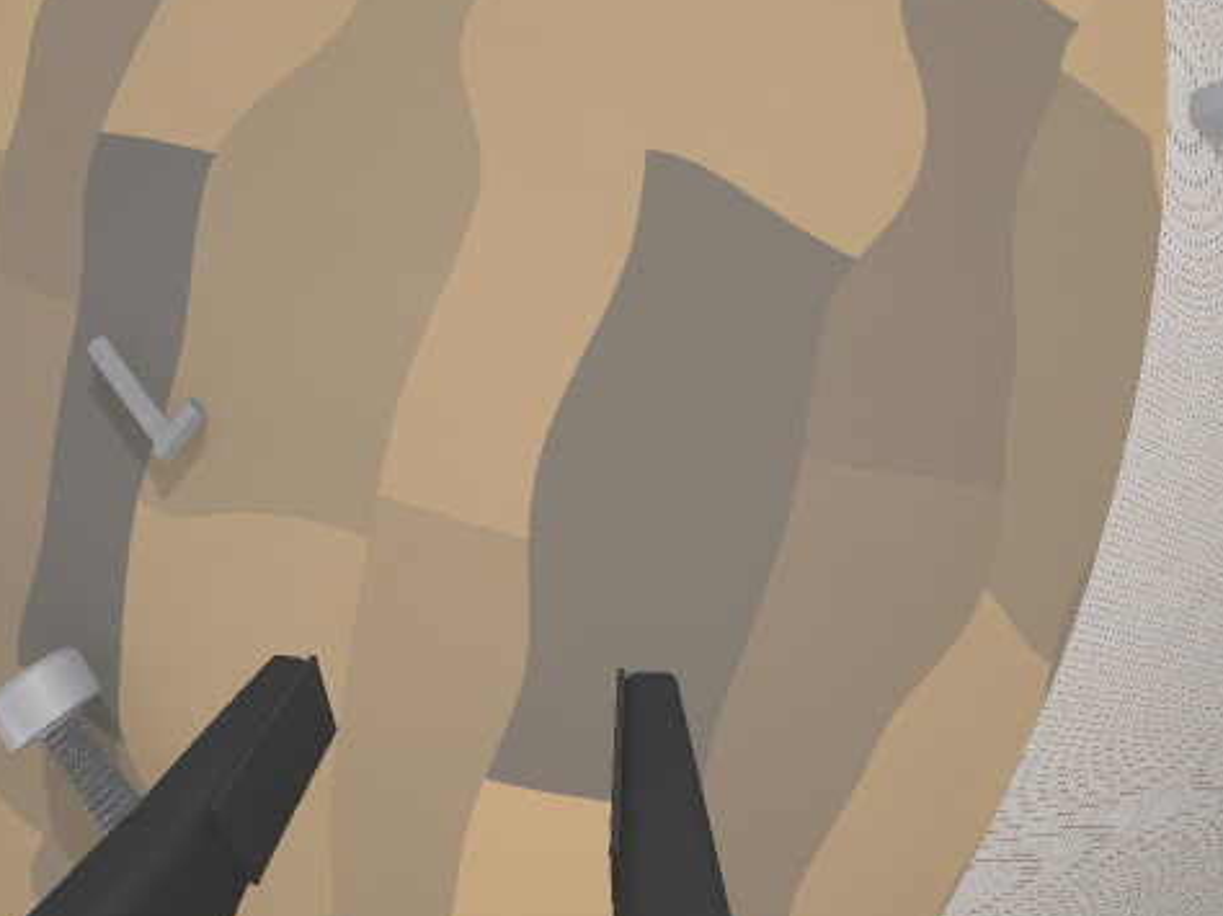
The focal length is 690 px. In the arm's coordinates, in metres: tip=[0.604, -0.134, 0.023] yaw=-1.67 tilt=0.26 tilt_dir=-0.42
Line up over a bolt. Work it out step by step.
Bolt: at (68, 739)
Where the gripper would land: (498, 616)
Gap right in the picture ≈ -0.106 m
Gap up in the picture ≈ -0.030 m
Picture right, in the arm's axes = (cos(yaw), sin(yaw)) = (cos(-1.67), sin(-1.67)) = (-0.099, -0.995)
Picture up, in the arm's axes = (-sin(yaw), cos(yaw)) = (0.995, -0.099)
Move = gap right * picture right + gap up * picture up = -0.106 * (-0.099, -0.995) + (-0.030) * (0.995, -0.099) = (-0.019, 0.108) m
New position = tip + move = (0.604, -0.134) + (-0.019, 0.108) = (0.585, -0.026) m
Distance to move = sqrt((-0.019)^2 + 0.108^2) = 0.110 m
Lined up already (within 0.02 m)? 0.110 >= 0.02, so no
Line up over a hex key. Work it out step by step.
Hex key: at (145, 406)
Where the gripper would land: (498, 616)
Gap right in the picture ≈ -0.078 m
Gap up in the picture ≈ 0.046 m
Picture right, in the arm's axes = (cos(yaw), sin(yaw)) = (cos(-1.67), sin(-1.67)) = (-0.099, -0.995)
Picture up, in the arm's axes = (-sin(yaw), cos(yaw)) = (0.995, -0.099)
Move = gap right * picture right + gap up * picture up = -0.078 * (-0.099, -0.995) + 0.046 * (0.995, -0.099) = (0.053, 0.073) m
New position = tip + move = (0.604, -0.134) + (0.053, 0.073) = (0.657, -0.061) m
Distance to move = sqrt(0.053^2 + 0.073^2) = 0.090 m
Lined up already (within 0.02 m)? 0.090 >= 0.02, so no
